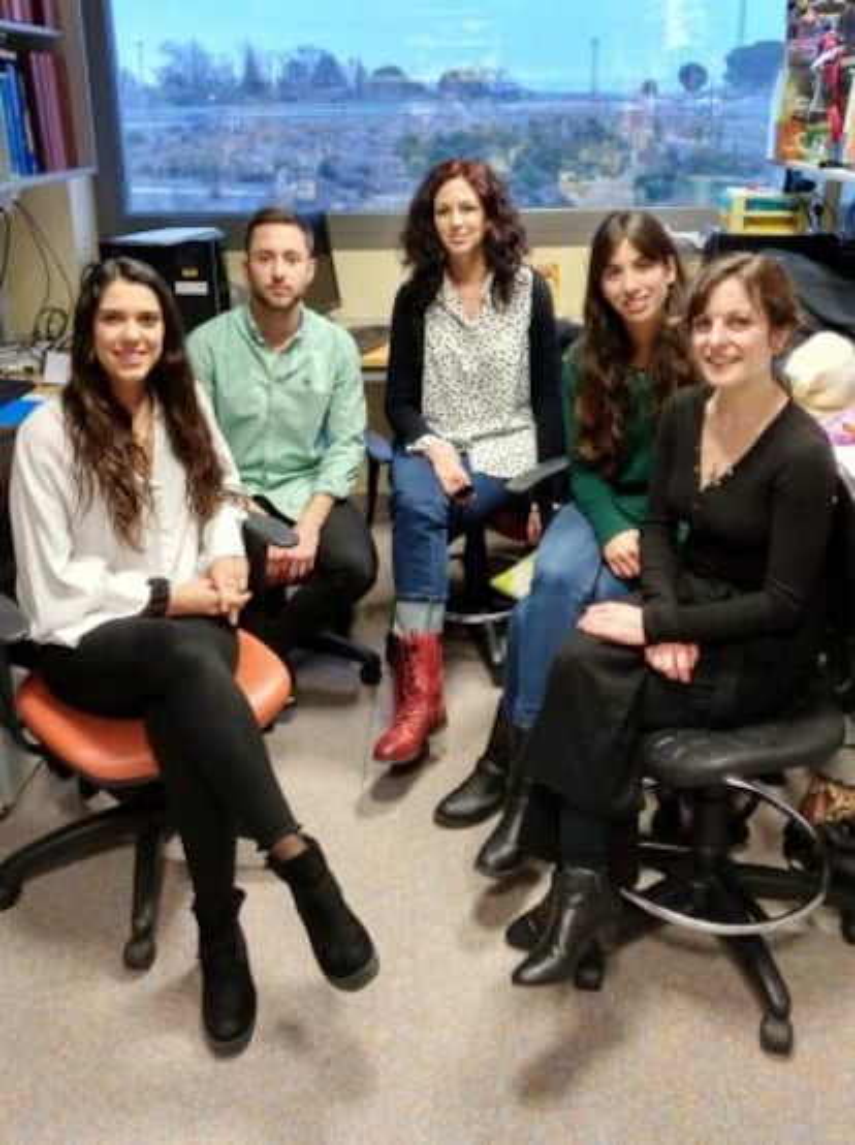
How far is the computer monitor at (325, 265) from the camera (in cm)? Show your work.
Endpoints: (321, 212), (323, 313)
Actual size ≈ 34.7 cm
Size in the image = √((323 - 321)² + (313 - 212)²) = 101 px
Focal length ≈ 1050 px
Distance from the camera = focal length × actual size / size in the image = 1050 × 34.7 / 101 = 360.7 cm
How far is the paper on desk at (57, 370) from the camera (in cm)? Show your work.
Endpoints: (55, 348), (55, 387)
Actual size ≈ 10.7 cm
Size in the image = 387 - 348 = 39 px
Distance from the camera = focal length × actual size / size in the image = 1050 × 10.7 / 39 = 288.1 cm
